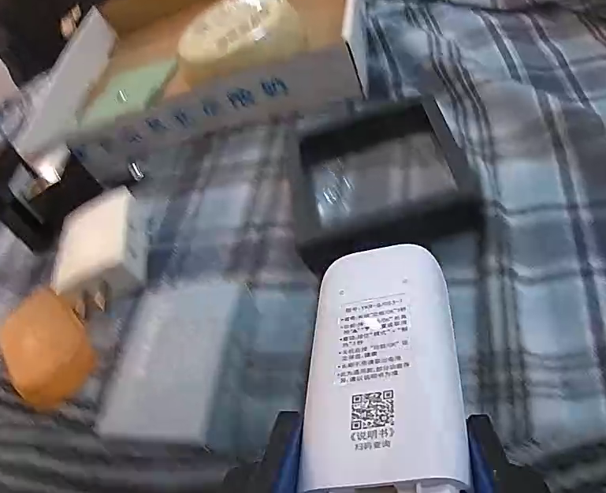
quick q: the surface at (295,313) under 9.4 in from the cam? Yep.
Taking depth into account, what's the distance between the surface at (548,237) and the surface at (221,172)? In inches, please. 6
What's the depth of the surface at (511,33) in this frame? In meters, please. 0.24
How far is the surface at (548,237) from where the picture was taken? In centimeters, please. 16
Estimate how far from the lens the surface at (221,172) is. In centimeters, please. 25
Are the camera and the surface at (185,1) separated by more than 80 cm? Nope.
